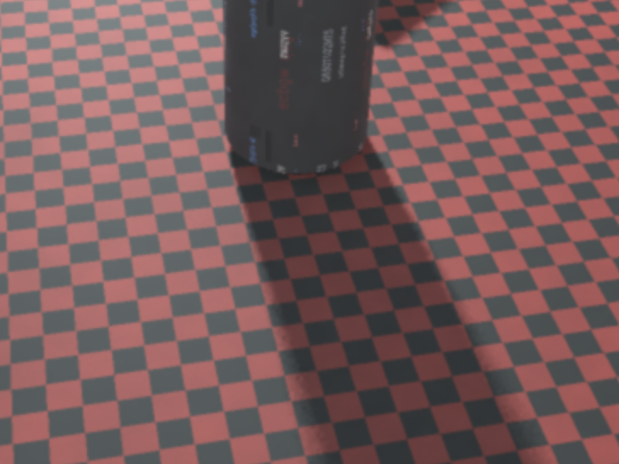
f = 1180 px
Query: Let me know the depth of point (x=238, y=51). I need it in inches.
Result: 21.3 in.
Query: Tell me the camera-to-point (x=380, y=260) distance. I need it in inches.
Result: 21.2 in.
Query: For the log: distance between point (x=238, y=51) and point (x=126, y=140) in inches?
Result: 3.6 in.
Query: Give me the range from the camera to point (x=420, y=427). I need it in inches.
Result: 18.5 in.
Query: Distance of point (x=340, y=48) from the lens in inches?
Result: 20.9 in.
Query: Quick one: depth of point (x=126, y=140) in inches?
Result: 23.6 in.
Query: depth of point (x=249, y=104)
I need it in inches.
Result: 21.9 in.
